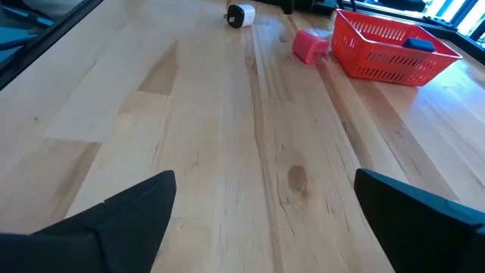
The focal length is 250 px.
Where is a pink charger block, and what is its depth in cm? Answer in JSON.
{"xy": [311, 46], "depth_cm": 33.3}
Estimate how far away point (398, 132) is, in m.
0.276
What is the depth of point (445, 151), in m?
0.268
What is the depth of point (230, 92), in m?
0.267
